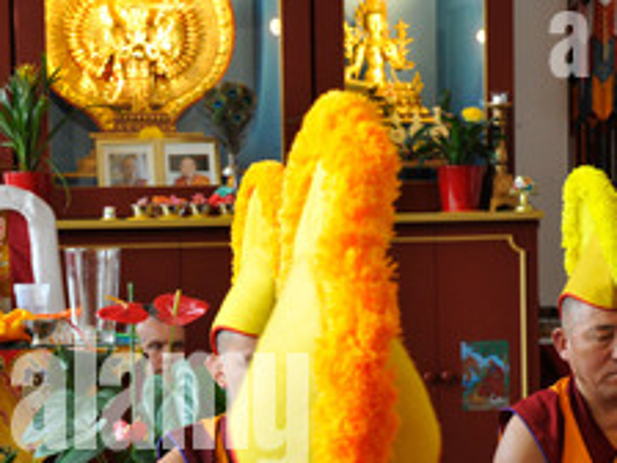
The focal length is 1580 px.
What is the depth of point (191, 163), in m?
6.004
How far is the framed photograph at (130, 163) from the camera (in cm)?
597.7
